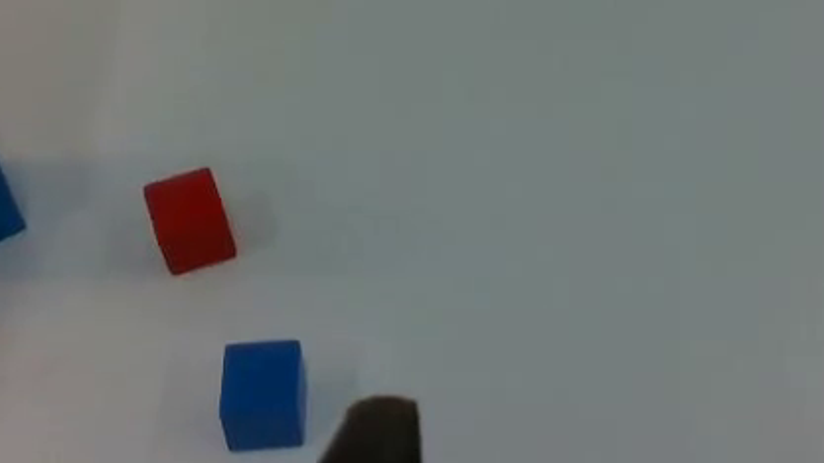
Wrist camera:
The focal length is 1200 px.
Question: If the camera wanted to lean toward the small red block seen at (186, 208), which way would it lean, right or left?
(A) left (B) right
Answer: (A) left

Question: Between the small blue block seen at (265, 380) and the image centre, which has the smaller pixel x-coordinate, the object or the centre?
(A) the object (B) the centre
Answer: (A) the object

